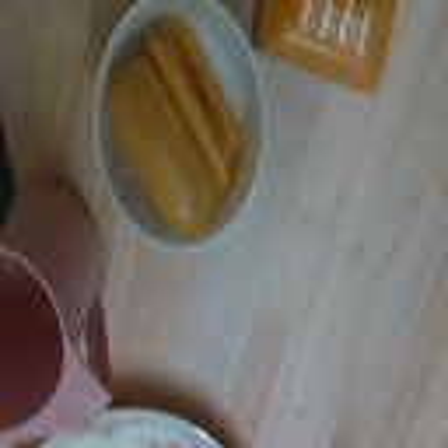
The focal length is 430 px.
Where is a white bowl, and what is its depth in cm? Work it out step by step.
Position in the image: (232, 61)
Opposite edges: (96, 126), (264, 126)
Size in pixels = 264 − 96 = 168 px
Physical size ≈ 12.0 cm
Distance from the camera = focal length × physical size / size in pixels = 430 × 12.0 / 168 = 30.7 cm
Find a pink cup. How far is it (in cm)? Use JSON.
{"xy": [50, 274], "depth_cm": 27.3}
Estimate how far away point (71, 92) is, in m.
0.329
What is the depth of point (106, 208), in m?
0.341
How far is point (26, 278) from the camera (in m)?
0.342
